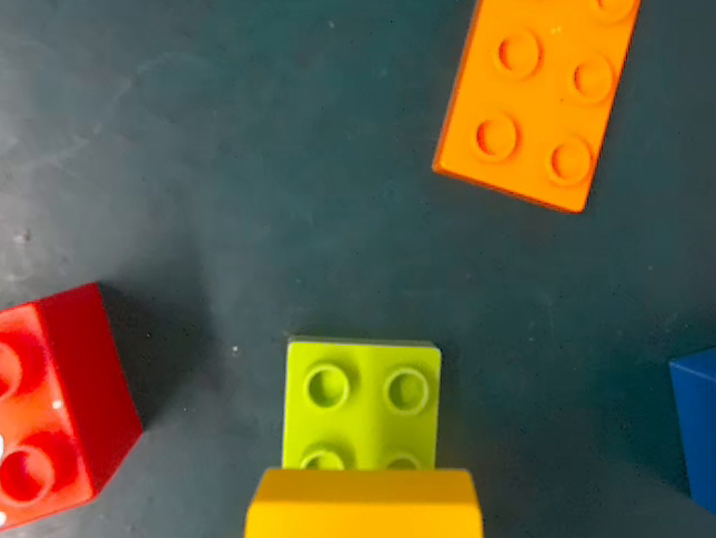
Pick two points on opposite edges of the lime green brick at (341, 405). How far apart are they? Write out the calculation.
Physical span: about 3.2 cm
Edges: (285, 403), (437, 409)
Span in pixels = sqrt((437 - 285)^2 + (409 - 403)^2) = 152 px
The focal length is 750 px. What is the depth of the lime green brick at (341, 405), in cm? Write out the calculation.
Distance from the camera = focal length * physical span / span in pixels = 750 * 3.2 / 152 = 15.8 cm
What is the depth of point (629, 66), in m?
0.170
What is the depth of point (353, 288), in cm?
16.5
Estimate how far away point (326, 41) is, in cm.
16.2
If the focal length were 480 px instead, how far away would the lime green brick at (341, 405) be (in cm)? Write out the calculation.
Distance from the camera = focal length * physical span / span in pixels = 480 * 3.2 / 152 = 10.1 cm
